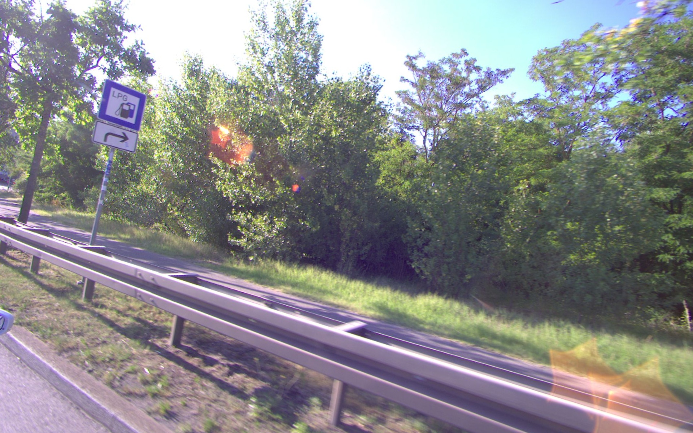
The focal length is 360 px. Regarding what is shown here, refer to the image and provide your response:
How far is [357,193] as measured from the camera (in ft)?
34.7

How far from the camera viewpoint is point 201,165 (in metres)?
15.1

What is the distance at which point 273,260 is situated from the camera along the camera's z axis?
11334 mm

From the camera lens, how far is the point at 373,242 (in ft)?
42.0

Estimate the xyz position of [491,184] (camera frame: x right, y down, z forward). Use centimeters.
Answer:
(360, -100, 897)

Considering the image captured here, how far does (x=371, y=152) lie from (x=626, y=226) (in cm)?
639

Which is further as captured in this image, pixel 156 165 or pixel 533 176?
pixel 533 176

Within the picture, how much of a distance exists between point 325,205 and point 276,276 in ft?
10.1

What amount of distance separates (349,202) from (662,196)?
10.3m

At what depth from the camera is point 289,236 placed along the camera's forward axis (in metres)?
11.8

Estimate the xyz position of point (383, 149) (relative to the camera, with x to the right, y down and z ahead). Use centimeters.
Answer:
(113, -241, 1155)

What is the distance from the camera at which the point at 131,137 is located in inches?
222

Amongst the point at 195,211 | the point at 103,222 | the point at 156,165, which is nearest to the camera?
the point at 195,211

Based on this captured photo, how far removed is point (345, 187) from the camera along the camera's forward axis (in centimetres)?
1094

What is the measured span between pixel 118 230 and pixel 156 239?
12.2ft

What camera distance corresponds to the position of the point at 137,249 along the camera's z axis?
1096 centimetres

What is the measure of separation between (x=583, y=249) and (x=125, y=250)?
12100mm

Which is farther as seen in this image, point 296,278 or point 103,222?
point 103,222

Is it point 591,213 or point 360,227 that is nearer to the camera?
point 591,213

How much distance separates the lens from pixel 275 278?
8.40m

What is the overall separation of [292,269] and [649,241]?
27.8 ft

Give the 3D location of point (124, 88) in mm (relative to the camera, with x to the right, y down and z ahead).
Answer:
(-3447, -2048, 5495)

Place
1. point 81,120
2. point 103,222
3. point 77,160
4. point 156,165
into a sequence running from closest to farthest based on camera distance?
point 81,120 < point 156,165 < point 103,222 < point 77,160
